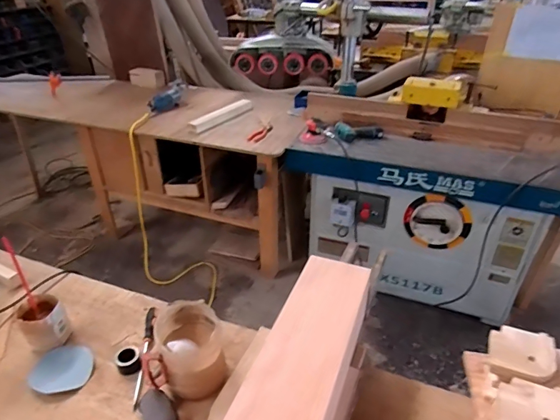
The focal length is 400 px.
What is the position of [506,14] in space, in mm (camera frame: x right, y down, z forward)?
(899, -774, 1595)

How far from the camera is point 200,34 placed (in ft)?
8.293

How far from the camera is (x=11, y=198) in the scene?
8.171 ft

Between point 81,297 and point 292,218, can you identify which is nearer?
point 81,297

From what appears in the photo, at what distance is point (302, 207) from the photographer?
198.8 cm

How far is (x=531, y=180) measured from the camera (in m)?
1.344

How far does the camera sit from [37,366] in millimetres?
773

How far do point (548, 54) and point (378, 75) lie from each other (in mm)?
1062

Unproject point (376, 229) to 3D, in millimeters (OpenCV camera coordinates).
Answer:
(410, 83, 1703)

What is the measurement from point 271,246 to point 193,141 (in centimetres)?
63.7

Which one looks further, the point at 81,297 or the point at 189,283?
the point at 189,283

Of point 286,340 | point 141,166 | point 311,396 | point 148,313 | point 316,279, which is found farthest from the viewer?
point 141,166

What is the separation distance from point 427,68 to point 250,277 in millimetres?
1644

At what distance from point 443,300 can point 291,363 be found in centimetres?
133.0

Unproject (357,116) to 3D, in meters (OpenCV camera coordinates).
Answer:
(0.344, -0.414, 1.786)

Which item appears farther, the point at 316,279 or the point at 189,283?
the point at 189,283

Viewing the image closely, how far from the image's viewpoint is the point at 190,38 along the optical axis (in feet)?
8.414

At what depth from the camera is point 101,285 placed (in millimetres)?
977

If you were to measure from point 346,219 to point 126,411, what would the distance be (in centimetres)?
116.3

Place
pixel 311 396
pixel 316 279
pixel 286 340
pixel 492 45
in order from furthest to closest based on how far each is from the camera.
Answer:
pixel 492 45
pixel 316 279
pixel 286 340
pixel 311 396

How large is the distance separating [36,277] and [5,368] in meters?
0.242

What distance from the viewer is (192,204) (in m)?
2.004

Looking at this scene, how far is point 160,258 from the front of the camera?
2.131 metres
